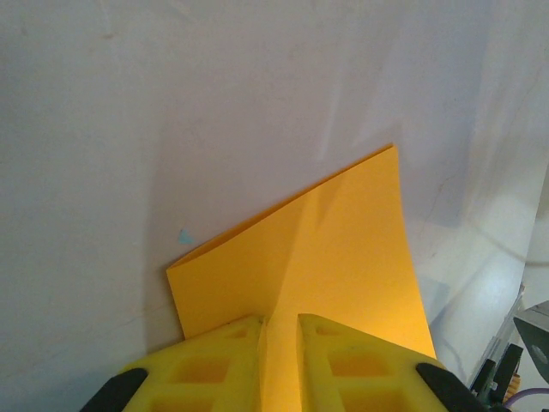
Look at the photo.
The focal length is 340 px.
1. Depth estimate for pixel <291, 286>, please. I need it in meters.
0.100 m
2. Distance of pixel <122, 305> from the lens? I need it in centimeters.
6.4 cm
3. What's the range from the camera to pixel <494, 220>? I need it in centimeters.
28.7 cm
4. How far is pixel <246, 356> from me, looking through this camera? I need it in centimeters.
6.8 cm
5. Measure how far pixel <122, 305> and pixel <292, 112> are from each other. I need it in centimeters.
5.9 cm
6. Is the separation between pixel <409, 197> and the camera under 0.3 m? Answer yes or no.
Yes
